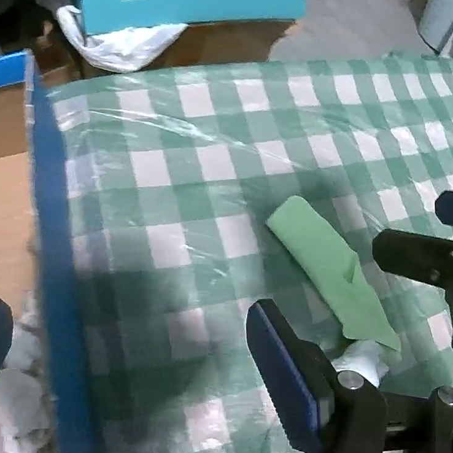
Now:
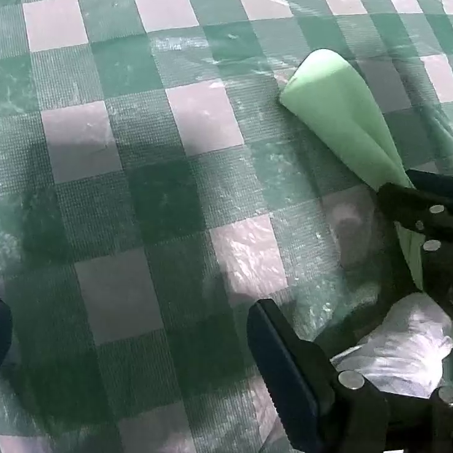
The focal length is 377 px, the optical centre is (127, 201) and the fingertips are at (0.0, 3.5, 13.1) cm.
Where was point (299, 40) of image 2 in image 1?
[296, 187]
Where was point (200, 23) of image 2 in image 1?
[237, 177]
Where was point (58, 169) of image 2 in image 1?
[156, 262]
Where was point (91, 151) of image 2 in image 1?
[174, 252]
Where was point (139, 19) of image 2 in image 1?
[201, 172]
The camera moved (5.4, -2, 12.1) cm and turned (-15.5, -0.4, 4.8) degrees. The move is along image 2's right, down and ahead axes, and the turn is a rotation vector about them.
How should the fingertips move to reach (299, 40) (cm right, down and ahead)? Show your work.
In image 1: (296, 187)
Lens distortion: too large to triangulate
Depth by eye ≈ 18.0 cm
Right of the camera ≈ 9.6 cm
Down from the camera ≈ -9.0 cm
From the fingertips = (right, down, depth) - fingertips = (9.6, -9.0, 18.0) - (0.0, 3.5, 13.1) = (9.6, -12.5, 4.9) cm
Between the fingers? no
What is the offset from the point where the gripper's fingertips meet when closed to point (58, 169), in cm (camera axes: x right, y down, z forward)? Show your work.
In image 1: (156, 262)
Lens distortion: small
Without the rotation = (156, 262) rotated by (15.5, 0.4, -4.8) degrees = (159, 157)
Parallax in x = 159 - 58 = 101 px
Pixels from centre = 159 - 127 = 32 px
Depth = (focal length * move right - pixels from centre * move ahead) / parallax = (377 * 5.4 - 32 * 12.1) / 101 = (2035.8 - 387.2) / 101 = 1648.6 / 101 = 16.3 cm
Right of the camera = (x - centre x) * depth / focal length = (58 - 127) * 16.3 / 377 = -3.0 cm
Down from the camera = (y - centre y) * depth / focal length = (169 - 201) * 16.3 / 377 = -1.4 cm
From the fingertips = (right, down, depth) - fingertips = (-3.0, -1.4, 16.3) - (0.0, 3.5, 13.1) = (-3.0, -4.9, 3.2) cm
Between the fingers? no
